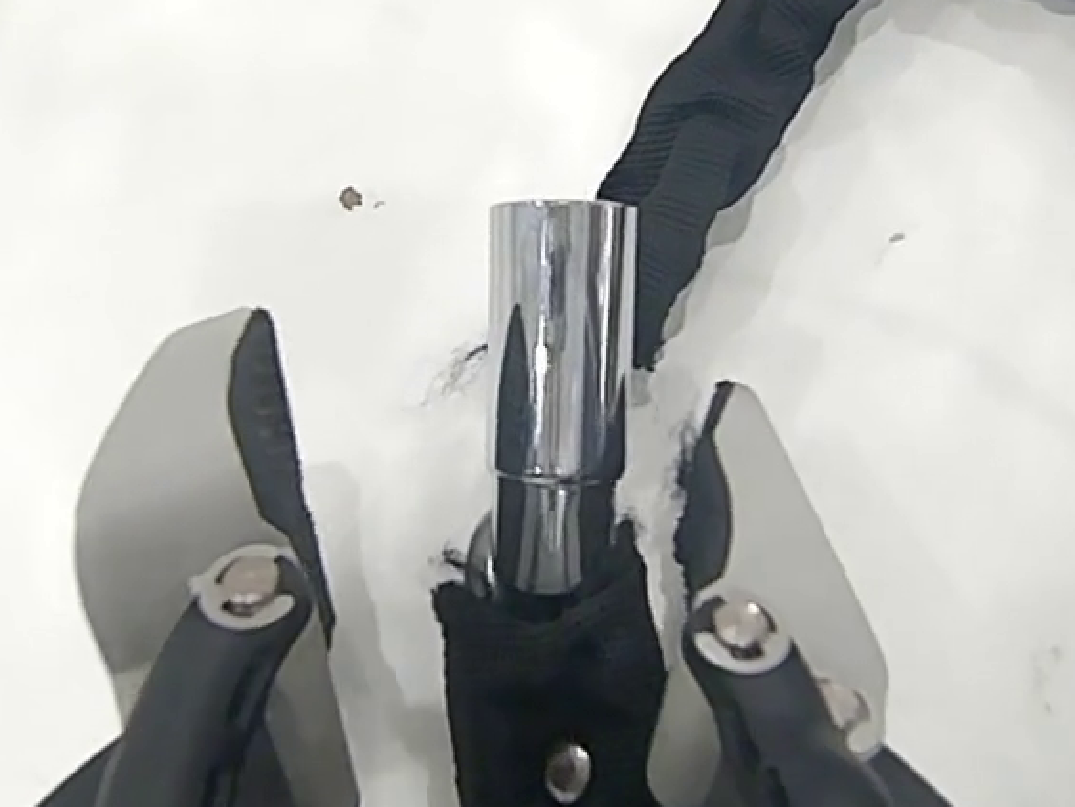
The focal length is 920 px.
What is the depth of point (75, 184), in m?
0.183
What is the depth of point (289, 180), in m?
0.177
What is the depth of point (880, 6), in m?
0.178
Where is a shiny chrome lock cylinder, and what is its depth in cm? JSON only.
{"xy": [563, 312], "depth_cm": 10.7}
